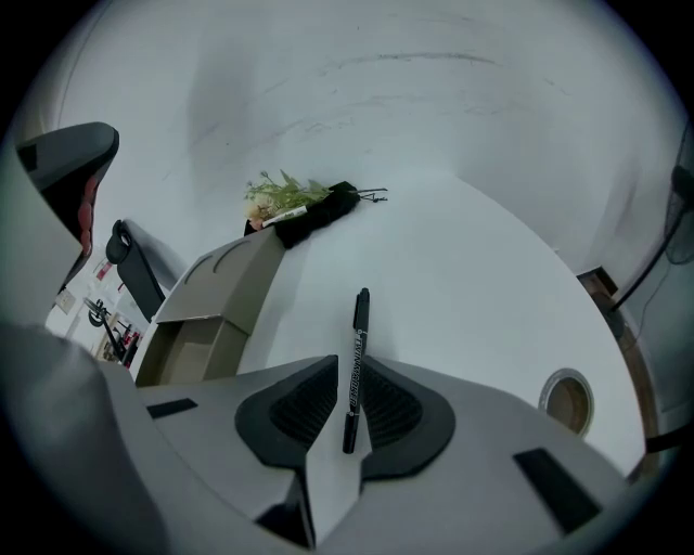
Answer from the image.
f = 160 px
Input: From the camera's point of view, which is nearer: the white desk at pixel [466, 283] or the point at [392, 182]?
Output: The white desk at pixel [466, 283]
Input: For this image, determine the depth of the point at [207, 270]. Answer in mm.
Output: Roughly 244 millimetres
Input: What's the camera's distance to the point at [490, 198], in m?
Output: Roughly 0.248 metres
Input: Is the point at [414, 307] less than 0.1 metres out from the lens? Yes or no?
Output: No
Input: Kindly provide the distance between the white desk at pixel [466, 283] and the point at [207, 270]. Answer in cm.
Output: Roughly 39.7 centimetres
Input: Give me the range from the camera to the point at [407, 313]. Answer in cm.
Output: Roughly 15.7 centimetres
